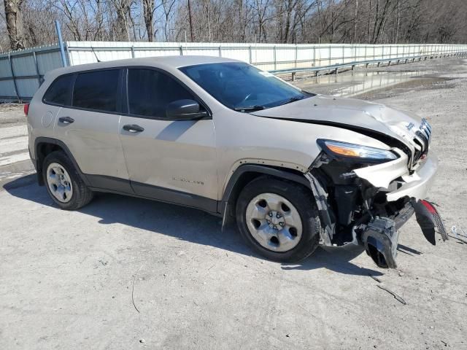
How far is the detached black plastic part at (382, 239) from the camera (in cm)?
301.0
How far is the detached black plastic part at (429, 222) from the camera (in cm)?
320.1
